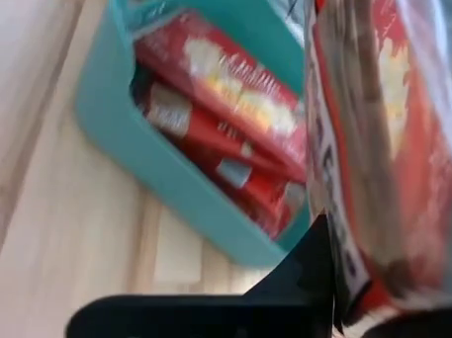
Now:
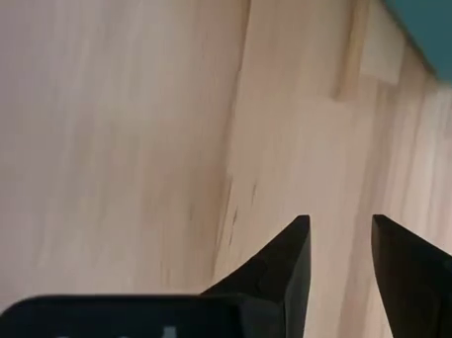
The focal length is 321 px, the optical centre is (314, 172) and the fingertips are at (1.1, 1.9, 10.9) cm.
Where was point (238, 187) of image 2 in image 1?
out of view
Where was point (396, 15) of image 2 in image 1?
[188, 221]
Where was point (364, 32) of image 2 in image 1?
[156, 238]
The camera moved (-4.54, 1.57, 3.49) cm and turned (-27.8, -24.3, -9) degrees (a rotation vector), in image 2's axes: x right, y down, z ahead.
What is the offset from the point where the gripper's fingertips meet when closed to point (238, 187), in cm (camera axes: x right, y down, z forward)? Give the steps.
Match in image 1: out of view, so can't triangulate
Estimated depth: about 21.0 cm
Right of the camera = (x - centre x) * depth / focal length = (238 - 314) * 21.0 / 321 = -5.0 cm
Down from the camera = (y - centre y) * depth / focal length = (187 - 172) * 21.0 / 321 = 1.0 cm
From the fingertips = (right, down, depth) - fingertips = (-5.0, 1.0, 21.0) - (1.1, 1.9, 10.9) = (-6.1, -0.9, 10.1) cm
Between the fingers? no
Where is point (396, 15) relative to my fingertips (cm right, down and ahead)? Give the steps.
Match in image 1: (188, 221)
Lens distortion: small
Corrected for the turn = (188, 221) rotated by (27.8, 24.3, 9) degrees = (336, 51)
Disparity in x = 336 - 396 = -60 px
Pixels from centre = 336 - 314 = 22 px
Depth = (focal length * move right - pixels from centre * move ahead) / disparity = (321 * (-4.54) - 22 * 3.49) / (-60) = (-1457.34 - 76.78) / (-60) = -1534.12 / (-60) = 25.6 cm
Right of the camera = (x - centre x) * depth / focal length = (396 - 314) * 25.6 / 321 = 6.5 cm
Down from the camera = (y - centre y) * depth / focal length = (15 - 172) * 25.6 / 321 = -12.5 cm
From the fingertips = (right, down, depth) - fingertips = (6.5, -12.5, 25.6) - (1.1, 1.9, 10.9) = (5.4, -14.4, 14.7) cm
Between the fingers? no
